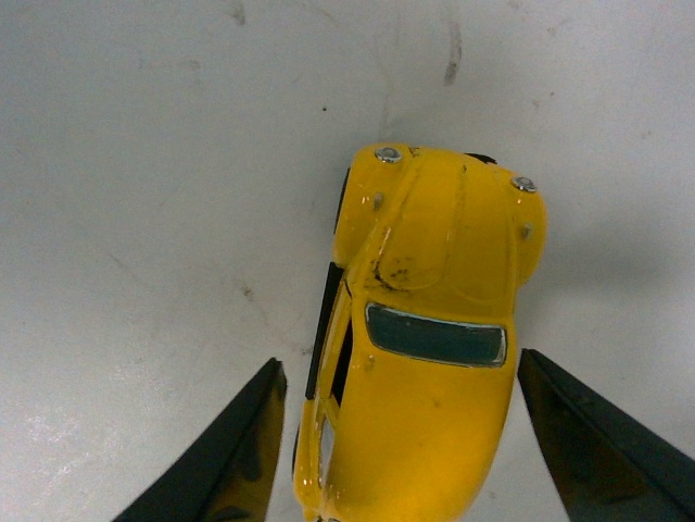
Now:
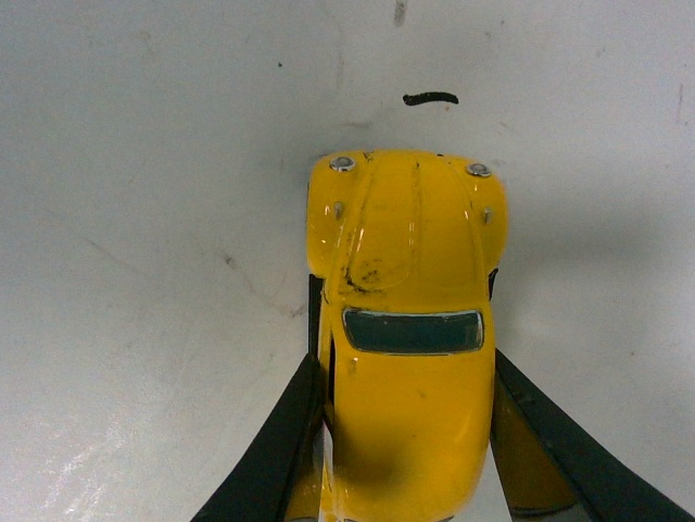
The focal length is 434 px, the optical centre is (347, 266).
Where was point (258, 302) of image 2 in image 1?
[269, 333]
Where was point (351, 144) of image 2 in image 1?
hidden
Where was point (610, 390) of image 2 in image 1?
hidden
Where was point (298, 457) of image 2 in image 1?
on the gripper
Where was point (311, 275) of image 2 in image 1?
moved
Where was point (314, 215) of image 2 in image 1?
moved
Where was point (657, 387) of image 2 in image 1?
hidden
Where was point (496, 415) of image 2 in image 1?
on the gripper
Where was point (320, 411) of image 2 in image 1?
on the gripper
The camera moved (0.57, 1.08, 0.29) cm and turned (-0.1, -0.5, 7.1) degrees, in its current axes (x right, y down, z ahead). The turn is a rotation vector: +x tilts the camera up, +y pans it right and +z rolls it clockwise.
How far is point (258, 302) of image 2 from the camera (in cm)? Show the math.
Same point in image 1: (269, 333)
Lens distortion: small
Corrected for the turn = (269, 333) rotated by (0.1, 0.5, -7.1) degrees = (282, 341)
Disparity in y = 341 − 302 = 39 px
Pixels from centre = 341 − 266 = 75 px
Depth = (focal length × move down − pixels from centre × move ahead) ÷ disparity = (434 × 1.08 − 75 × 0.29) ÷ 39 = (468.72 − 21.75) ÷ 39 = 446.97 ÷ 39 = 11.5 cm
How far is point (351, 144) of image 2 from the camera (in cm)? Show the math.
Same point in image 1: hidden, so can't triangulate
Estimated depth ≈ 11.3 cm
